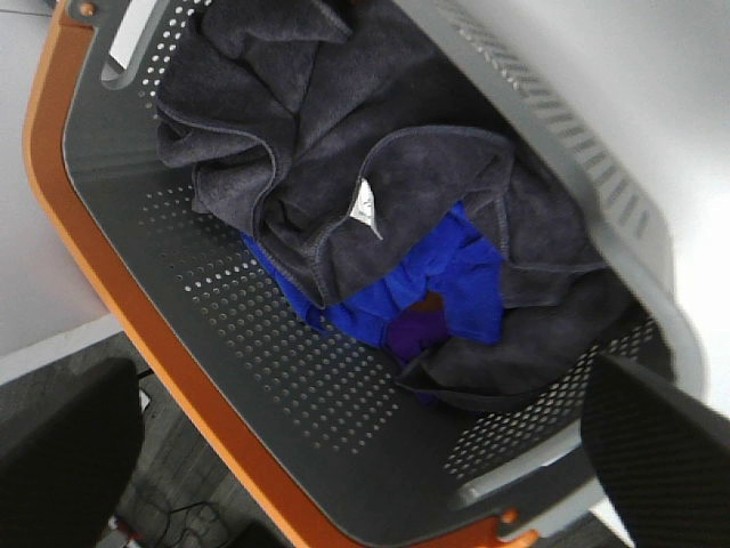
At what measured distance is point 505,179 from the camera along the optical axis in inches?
12.70

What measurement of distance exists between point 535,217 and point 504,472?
0.487 ft

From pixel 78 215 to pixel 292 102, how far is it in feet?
0.555

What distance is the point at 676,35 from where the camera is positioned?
346 millimetres

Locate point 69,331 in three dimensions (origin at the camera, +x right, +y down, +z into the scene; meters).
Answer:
(-0.184, 0.052, 0.356)

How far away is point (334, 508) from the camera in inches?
14.06

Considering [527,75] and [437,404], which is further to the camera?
[437,404]

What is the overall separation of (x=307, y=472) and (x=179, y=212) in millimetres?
224

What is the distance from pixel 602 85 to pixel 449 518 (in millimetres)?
285

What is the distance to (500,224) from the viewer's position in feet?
1.144

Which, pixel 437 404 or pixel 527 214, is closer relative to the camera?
pixel 527 214

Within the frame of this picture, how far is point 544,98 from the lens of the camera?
332 millimetres

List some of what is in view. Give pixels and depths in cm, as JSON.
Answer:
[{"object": "grey perforated basket", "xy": [149, 263], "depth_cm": 40.8}, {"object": "towel", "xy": [343, 150], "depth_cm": 39.5}, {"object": "bright blue cloth", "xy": [456, 280], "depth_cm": 39.4}]

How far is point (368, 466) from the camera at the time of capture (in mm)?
394

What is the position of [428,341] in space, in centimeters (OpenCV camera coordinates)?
(5.3, 7.5, 45.6)

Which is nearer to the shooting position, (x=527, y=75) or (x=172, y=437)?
(x=527, y=75)

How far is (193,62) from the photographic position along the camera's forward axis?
0.378 m

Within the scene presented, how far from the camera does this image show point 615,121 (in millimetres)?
372
